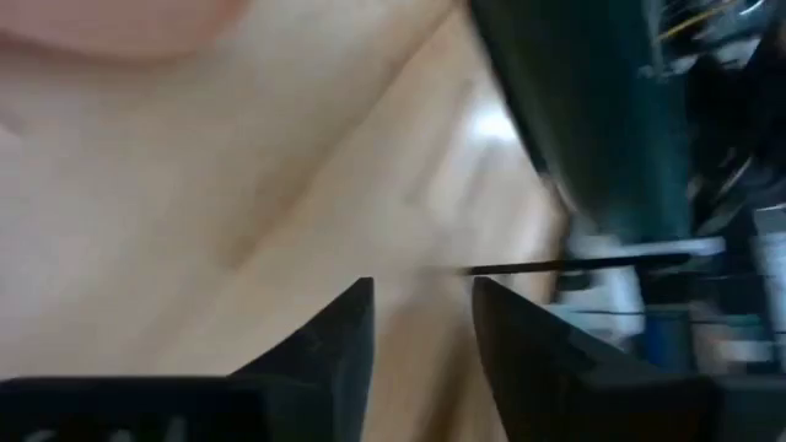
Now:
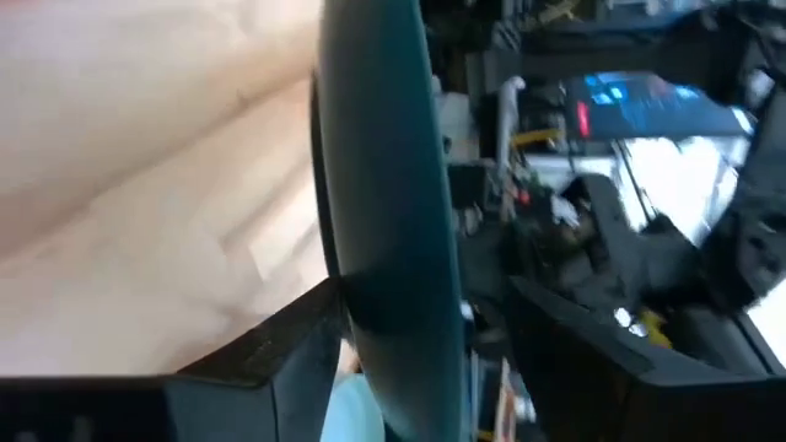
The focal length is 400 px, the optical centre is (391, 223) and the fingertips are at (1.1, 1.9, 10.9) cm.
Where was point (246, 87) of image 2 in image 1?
[393, 50]
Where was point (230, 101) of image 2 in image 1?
[381, 72]
